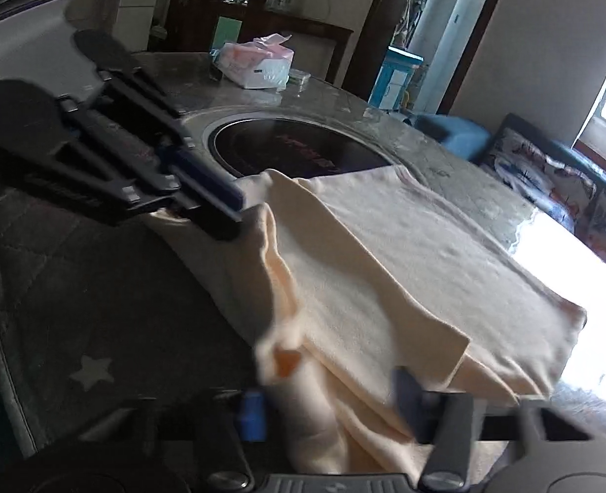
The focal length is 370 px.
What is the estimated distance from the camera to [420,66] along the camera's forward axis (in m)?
3.697

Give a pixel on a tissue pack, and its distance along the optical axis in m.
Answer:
(257, 62), 0.574 m

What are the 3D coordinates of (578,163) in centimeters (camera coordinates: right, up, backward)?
(143.7, 48.9, -150.9)

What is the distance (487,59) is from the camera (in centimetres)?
180.4

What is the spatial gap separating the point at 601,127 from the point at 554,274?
2.426 m

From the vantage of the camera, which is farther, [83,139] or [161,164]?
[161,164]

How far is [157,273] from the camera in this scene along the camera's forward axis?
218 mm

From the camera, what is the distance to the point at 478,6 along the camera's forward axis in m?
3.289

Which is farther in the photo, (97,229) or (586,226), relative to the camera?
(586,226)

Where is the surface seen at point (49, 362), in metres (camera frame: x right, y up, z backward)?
(-0.133, -0.055, -0.148)

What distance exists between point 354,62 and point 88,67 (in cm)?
269.0

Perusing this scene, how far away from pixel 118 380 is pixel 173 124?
0.457 feet

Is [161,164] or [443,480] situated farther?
[161,164]

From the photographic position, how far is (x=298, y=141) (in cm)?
45.8

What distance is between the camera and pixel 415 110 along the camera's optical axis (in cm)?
425.6

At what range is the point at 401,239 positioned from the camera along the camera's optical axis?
0.315 metres

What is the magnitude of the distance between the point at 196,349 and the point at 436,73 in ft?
15.343

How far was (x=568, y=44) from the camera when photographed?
1427mm
